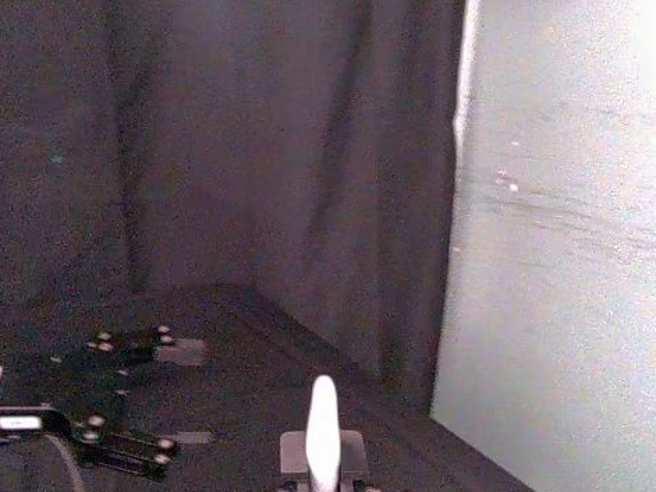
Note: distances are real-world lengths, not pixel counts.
What's the as-the-crow-flies distance from the point at 312,106 to the point at 560,464? Answer in a sentence.
Answer: The distance separating the point at 312,106 and the point at 560,464 is roughly 61 centimetres.
Estimate the camera's range to the point at 560,464. Answer in a sentence.
Answer: The distance from the camera to the point at 560,464 comes out to 78 centimetres.
How much more distant than the point at 216,395 is the point at 312,106? Answer in a sentence.
Answer: Taking the point at 216,395 as the reference, the point at 312,106 is farther away by 25 centimetres.
Okay, the point at 378,234 versus the point at 155,179: which one's closer to the camera? Answer in a sentence.
Answer: Comparing the point at 378,234 and the point at 155,179, the smaller distance from the camera belongs to the point at 155,179.
distance from camera to the point at 407,102? Answer in a sentence.
Answer: Relative to the camera, the point at 407,102 sits at a depth of 81 centimetres.
